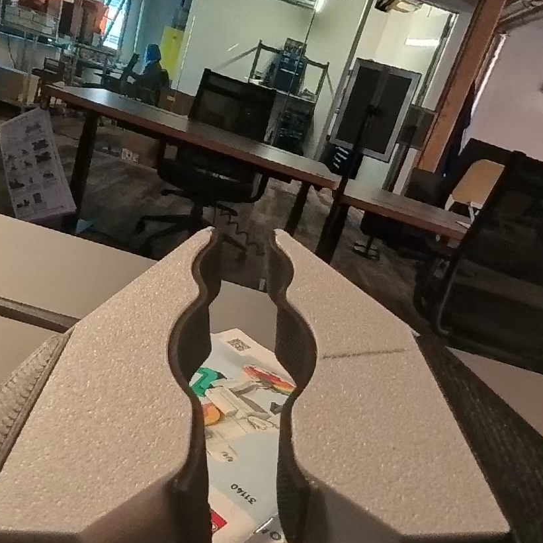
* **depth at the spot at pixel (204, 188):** 2772 millimeters
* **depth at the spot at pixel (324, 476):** 71 millimeters
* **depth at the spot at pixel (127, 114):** 2059 millimeters
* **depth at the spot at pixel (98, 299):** 363 millimeters
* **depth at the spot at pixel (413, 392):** 84 millimeters
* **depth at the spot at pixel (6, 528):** 63 millimeters
